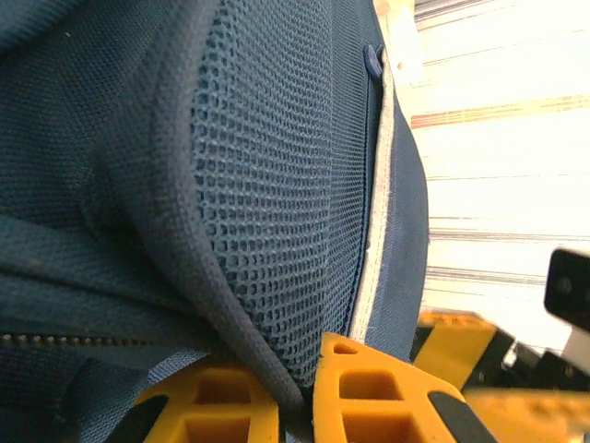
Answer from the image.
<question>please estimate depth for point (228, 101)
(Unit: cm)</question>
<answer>5 cm, roughly.</answer>
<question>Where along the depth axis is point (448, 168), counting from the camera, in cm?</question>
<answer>68 cm or so.</answer>
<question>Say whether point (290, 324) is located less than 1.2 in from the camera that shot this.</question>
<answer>no</answer>
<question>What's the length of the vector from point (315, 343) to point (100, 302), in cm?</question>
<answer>Close to 4 cm.</answer>
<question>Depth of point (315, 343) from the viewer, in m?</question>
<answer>About 0.07 m.</answer>
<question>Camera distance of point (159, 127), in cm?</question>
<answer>Roughly 5 cm.</answer>
